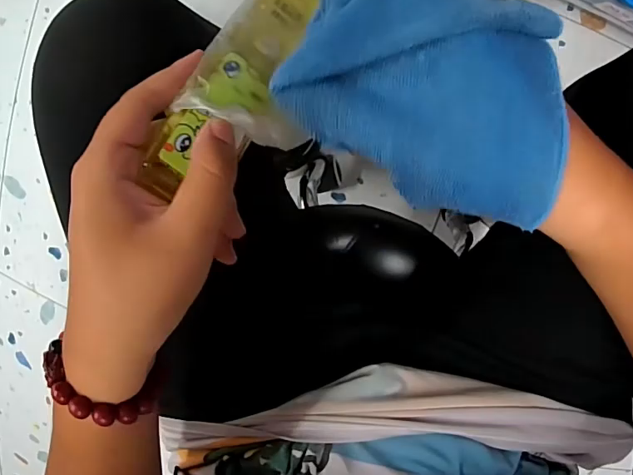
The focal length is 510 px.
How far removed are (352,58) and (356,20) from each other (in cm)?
1.5

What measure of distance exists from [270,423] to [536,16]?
0.309 meters

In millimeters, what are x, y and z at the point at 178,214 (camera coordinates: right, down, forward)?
(-59, -9, 216)

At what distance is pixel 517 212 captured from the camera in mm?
197

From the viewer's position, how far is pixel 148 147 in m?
0.236

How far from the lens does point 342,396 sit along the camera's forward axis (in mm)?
354

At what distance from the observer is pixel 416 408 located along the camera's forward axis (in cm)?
34.6

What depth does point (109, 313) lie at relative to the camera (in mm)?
213

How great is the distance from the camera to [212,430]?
37.5 centimetres

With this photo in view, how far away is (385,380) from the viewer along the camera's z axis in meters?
0.359

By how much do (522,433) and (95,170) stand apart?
0.328 m

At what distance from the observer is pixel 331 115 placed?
0.201 meters

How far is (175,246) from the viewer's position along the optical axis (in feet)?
0.698

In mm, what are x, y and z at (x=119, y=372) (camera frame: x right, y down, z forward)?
(-91, 66, 223)

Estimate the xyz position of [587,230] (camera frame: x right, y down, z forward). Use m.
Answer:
(0.118, 0.000, 0.203)
